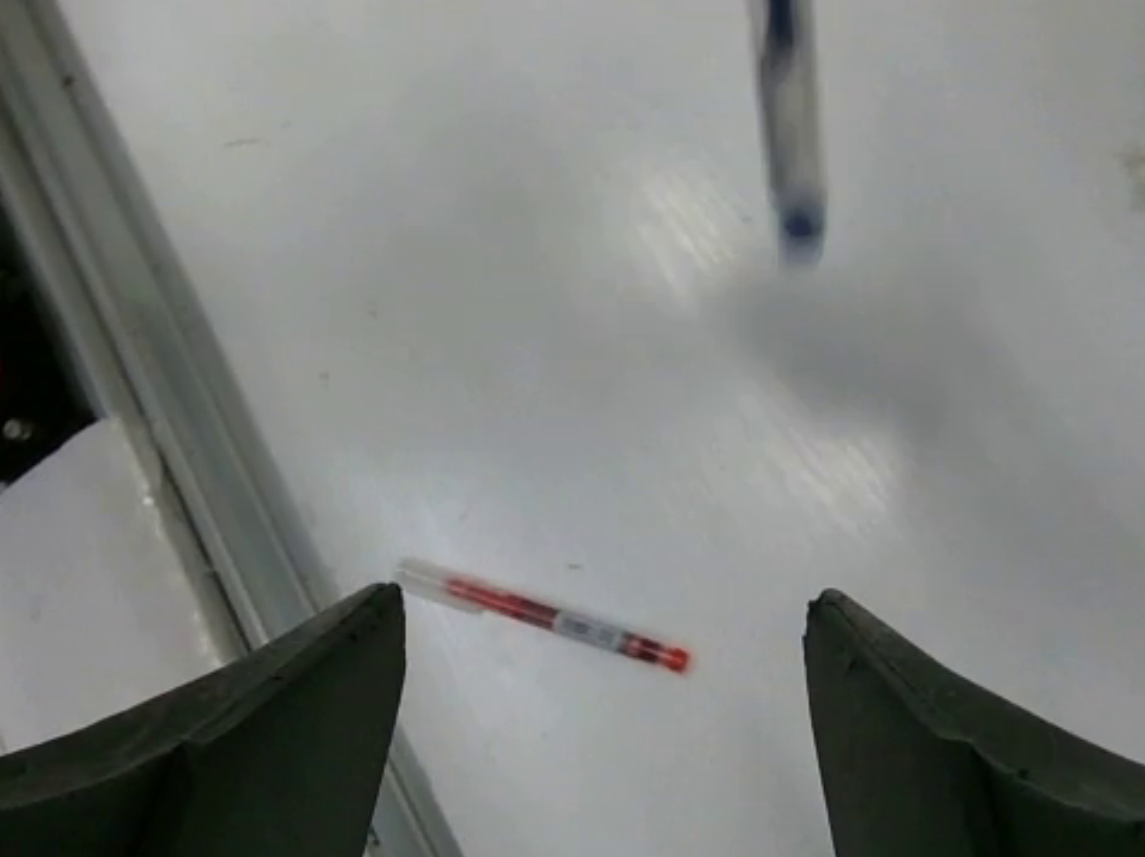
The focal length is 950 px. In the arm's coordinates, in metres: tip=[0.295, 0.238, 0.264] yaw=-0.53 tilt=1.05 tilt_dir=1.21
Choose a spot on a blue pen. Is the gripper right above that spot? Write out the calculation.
Blue pen: at (783, 68)
Spot straight below the gripper: (795, 623)
Gap right in the picture ~ 0.002 m
Gap up in the picture ~ 0.240 m
Picture right, in the arm's axes = (cos(yaw), sin(yaw)) = (cos(-0.53), sin(-0.53)) = (0.863, -0.506)
Picture up, in the arm's axes = (-sin(yaw), cos(yaw)) = (0.506, 0.863)
Move = gap right * picture right + gap up * picture up = 0.002 * (0.863, -0.506) + 0.240 * (0.506, 0.863) = (0.123, 0.206) m
Target = tip + move = (0.295, 0.238) + (0.123, 0.206) = (0.418, 0.444) m
Length of the move = sqrt(0.123**2 + 0.206**2) = 0.240 m
Lined up (within 0.02 m)? 0.240 >= 0.02, so no
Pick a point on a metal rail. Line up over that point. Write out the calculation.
Metal rail: at (164, 399)
Spot straight below the gripper: (795, 623)
Gap right in the picture ~ -0.324 m
Gap up in the picture ~ 0.116 m
Picture right, in the arm's axes = (cos(yaw), sin(yaw)) = (cos(-0.53), sin(-0.53)) = (0.863, -0.506)
Picture up, in the arm's axes = (-sin(yaw), cos(yaw)) = (0.506, 0.863)
Move = gap right * picture right + gap up * picture up = -0.324 * (0.863, -0.506) + 0.116 * (0.506, 0.863) = (-0.221, 0.264) m
Target = tip + move = (0.295, 0.238) + (-0.221, 0.264) = (0.074, 0.502) m
Length of the move = sqrt((-0.221)**2 + 0.264**2) = 0.344 m
Lined up before the move (within 0.02 m)? 0.344 >= 0.02, so no
